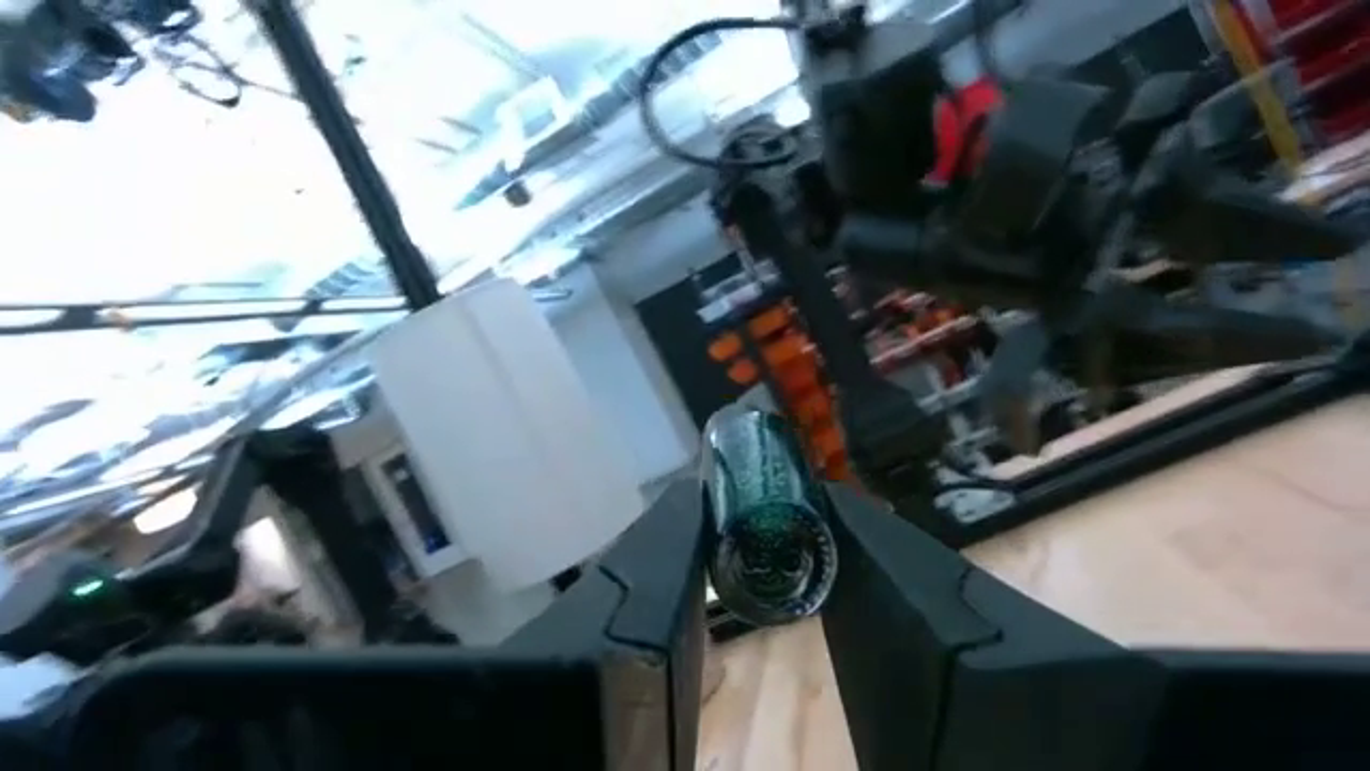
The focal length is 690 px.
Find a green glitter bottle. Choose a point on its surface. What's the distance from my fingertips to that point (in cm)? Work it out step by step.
Where the fingertips would meet: at (755, 508), depth ≈ 10.9 cm
Green glitter bottle: at (765, 510), depth ≈ 9.0 cm
Forward = object depth - fingertip depth = 9.0 - 10.9 = -1.9 cm
Right of the fingertips ≈ -0.1 cm
Down from the fingertips ≈ -0.3 cm
Distance = √(forward² + right² + down²) = √((-1.9)² + (-0.1)² + (-0.3)²) = 1.9 cm
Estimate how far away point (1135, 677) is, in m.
0.037
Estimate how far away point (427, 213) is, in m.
4.364
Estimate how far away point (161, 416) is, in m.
4.296
